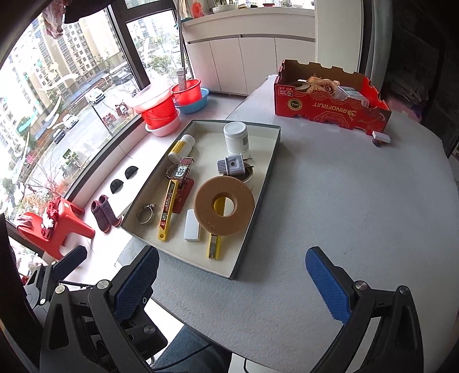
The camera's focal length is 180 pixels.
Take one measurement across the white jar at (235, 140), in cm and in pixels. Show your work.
Physical size ~ 3.7 cm
Opposite edges: (226, 141), (248, 139)
Size in the image = sqrt((248 - 226)**2 + (141 - 139)**2) = 22 px
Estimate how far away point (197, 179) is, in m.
0.320
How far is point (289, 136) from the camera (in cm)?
35.3
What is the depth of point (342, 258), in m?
0.209
